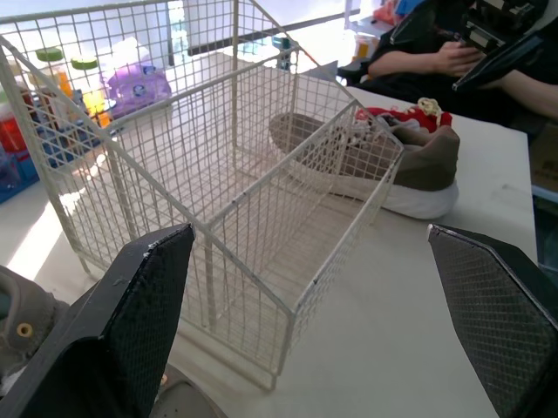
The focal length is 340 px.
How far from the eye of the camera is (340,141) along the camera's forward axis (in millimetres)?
405

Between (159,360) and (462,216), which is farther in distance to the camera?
(462,216)

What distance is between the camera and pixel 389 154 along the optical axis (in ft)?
1.246

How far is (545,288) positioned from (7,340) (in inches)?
10.39

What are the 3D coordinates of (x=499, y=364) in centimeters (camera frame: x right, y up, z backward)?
(4.5, -3.2, -7.0)

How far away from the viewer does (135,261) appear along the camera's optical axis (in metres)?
0.070

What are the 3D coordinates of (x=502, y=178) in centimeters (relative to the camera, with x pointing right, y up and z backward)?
(35.6, 4.8, -54.7)

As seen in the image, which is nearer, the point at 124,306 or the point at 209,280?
the point at 124,306

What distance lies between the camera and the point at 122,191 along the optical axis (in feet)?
0.702

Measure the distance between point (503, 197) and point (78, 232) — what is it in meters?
0.548

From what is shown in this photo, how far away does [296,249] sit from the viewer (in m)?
0.382

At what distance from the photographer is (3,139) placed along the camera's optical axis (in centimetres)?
39.7

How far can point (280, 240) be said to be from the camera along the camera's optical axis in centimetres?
39.1

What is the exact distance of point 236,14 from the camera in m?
0.373

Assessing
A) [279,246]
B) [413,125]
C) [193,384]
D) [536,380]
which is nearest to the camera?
[536,380]

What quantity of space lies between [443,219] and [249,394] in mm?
323

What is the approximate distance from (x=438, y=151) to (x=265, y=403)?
1.075ft

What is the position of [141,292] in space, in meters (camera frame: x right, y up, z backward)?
(-0.027, -0.016, -0.066)

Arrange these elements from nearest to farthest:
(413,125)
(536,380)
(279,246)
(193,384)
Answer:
(536,380) → (193,384) → (279,246) → (413,125)

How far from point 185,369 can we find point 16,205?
1.009 feet

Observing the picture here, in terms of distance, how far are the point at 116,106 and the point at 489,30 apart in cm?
49.2

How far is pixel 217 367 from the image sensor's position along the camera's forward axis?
10.80 inches
